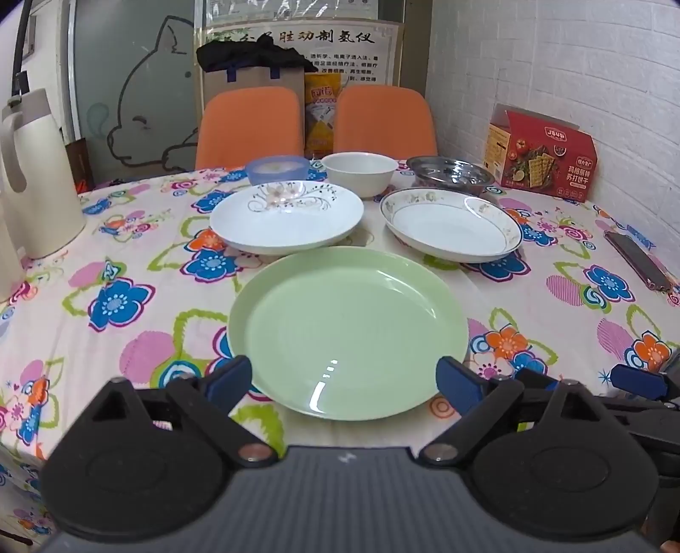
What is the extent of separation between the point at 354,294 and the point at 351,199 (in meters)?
0.151

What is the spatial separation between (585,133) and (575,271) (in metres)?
0.455

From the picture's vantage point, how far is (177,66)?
1.071m

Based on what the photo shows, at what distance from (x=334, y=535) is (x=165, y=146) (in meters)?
1.752

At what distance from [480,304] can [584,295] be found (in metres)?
0.149

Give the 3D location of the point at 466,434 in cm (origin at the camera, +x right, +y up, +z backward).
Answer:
(2.8, -3.6, -6.7)

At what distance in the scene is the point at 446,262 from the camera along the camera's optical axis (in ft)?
1.072

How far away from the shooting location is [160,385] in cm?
18.9

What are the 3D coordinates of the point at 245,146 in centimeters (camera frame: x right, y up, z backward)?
(-33.9, 43.8, -91.4)

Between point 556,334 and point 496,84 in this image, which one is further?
point 496,84

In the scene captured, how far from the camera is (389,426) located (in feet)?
0.597

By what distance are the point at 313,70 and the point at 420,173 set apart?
1.002 metres

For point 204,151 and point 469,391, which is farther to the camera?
point 204,151

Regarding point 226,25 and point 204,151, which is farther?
point 226,25

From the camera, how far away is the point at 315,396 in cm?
19.7

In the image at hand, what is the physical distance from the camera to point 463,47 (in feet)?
2.996

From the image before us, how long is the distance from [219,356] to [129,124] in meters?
1.662

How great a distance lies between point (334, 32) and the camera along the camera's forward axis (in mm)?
1096

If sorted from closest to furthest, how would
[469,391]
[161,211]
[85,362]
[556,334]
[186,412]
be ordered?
[186,412] → [469,391] → [85,362] → [556,334] → [161,211]

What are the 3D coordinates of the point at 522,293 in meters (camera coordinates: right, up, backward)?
(0.175, -0.011, -0.291)

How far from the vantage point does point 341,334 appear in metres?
0.243

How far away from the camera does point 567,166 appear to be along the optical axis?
503 millimetres

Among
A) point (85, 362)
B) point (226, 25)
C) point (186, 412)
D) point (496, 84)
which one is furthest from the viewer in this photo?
point (226, 25)
